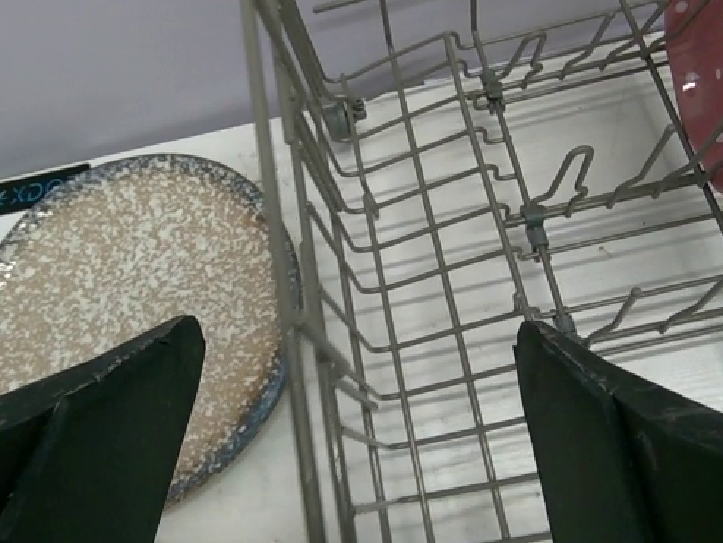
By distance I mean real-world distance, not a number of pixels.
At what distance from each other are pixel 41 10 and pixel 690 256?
0.448 metres

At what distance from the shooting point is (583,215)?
0.388 meters

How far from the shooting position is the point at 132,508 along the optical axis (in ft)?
0.366

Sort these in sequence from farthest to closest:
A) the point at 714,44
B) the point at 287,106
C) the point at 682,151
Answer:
the point at 682,151 → the point at 714,44 → the point at 287,106

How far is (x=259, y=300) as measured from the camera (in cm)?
41.0

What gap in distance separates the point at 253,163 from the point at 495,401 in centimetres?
26.4

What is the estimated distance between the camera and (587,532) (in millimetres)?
98

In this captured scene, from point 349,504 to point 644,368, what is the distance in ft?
0.730

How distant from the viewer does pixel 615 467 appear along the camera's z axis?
0.086 m

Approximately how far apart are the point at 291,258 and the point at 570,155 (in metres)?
0.197

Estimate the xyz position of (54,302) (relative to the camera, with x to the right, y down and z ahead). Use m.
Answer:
(-0.237, 0.024, 0.448)

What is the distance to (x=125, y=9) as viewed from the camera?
379mm

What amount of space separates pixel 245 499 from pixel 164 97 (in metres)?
0.310

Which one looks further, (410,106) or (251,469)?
(410,106)

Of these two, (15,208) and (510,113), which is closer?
(510,113)

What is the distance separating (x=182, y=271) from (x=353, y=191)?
14.2cm

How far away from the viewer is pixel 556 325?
36.1 cm

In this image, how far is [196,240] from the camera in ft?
1.447

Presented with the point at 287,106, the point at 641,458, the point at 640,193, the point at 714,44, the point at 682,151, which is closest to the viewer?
the point at 641,458

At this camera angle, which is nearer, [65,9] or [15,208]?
[65,9]

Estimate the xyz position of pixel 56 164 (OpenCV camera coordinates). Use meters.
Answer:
(-0.272, -0.095, 0.515)

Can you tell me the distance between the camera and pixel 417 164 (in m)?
0.410

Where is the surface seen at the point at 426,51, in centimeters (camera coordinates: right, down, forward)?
(4.9, -16.5, 42.9)
